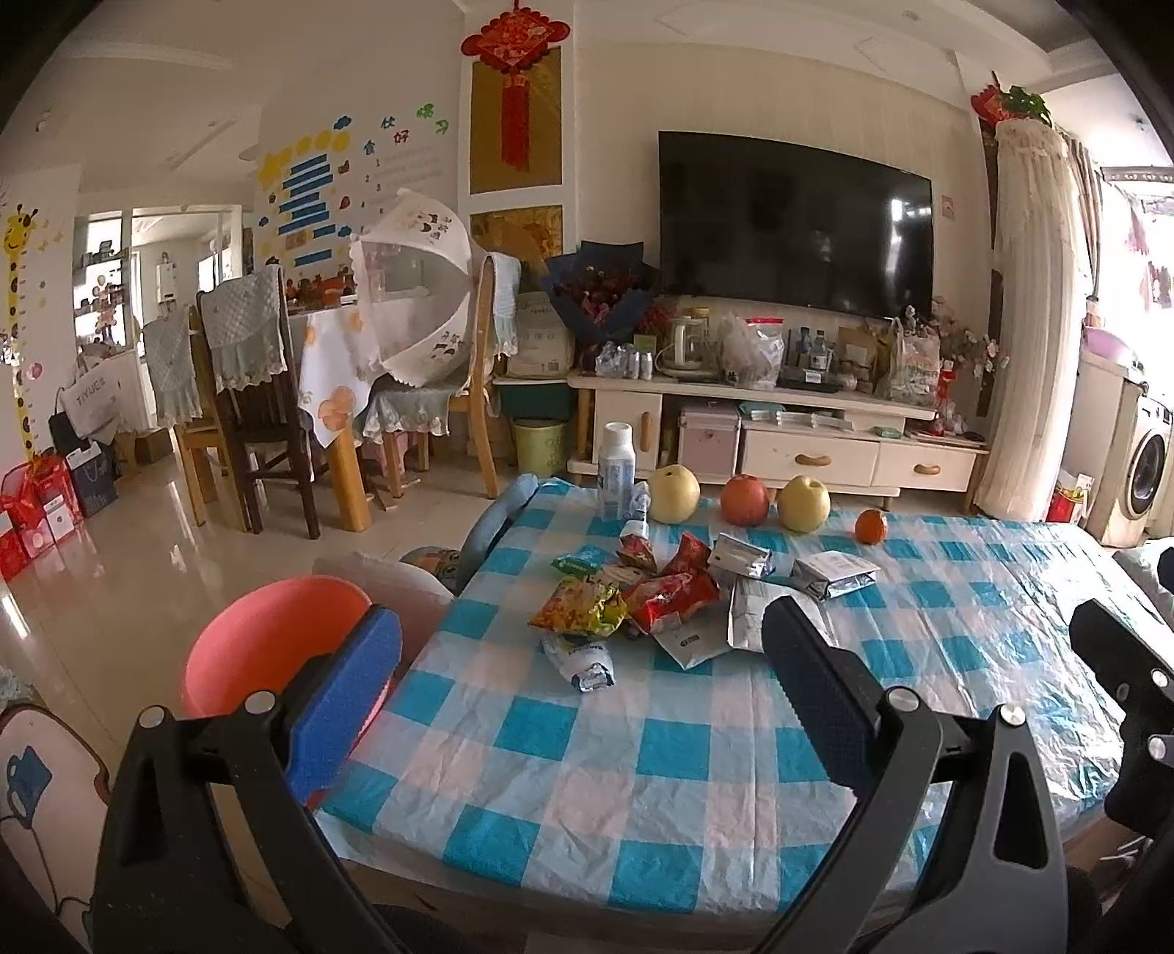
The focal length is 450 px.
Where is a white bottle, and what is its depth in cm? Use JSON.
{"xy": [617, 455], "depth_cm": 59.7}
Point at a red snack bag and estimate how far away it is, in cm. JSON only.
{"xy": [695, 548], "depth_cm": 49.4}
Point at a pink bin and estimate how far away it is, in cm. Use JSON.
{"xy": [283, 624], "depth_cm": 39.1}
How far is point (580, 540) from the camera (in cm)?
58.5
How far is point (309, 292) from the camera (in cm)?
168.6
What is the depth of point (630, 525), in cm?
55.0
